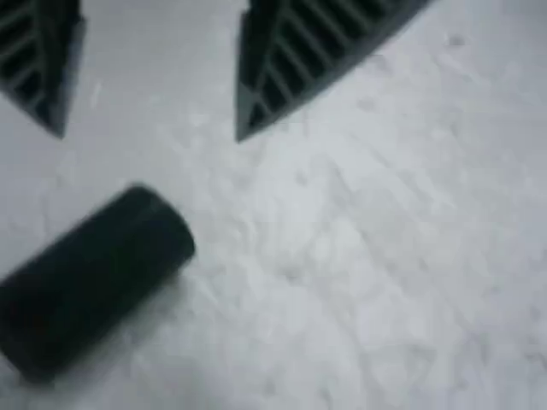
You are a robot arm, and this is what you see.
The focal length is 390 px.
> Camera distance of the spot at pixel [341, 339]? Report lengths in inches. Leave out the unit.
7.2
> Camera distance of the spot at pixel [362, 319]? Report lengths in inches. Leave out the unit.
7.2
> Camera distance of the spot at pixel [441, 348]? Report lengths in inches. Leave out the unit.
7.4
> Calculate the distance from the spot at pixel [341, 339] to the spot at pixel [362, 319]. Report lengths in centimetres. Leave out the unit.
1.4
